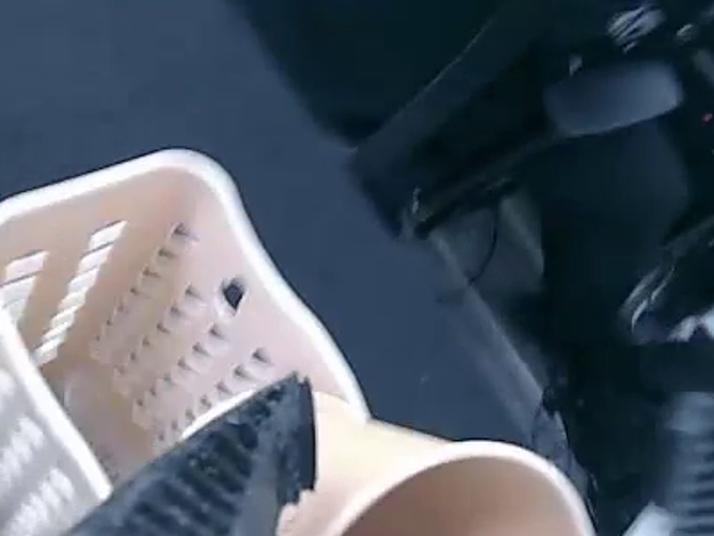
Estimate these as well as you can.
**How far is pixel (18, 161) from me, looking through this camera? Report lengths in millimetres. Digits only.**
381

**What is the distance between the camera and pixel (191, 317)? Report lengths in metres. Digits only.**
0.300

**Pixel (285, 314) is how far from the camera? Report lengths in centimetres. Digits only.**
25.9

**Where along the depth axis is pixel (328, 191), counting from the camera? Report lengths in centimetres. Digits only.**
46.4

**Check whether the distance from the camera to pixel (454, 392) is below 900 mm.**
yes

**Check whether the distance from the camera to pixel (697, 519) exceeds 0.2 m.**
no

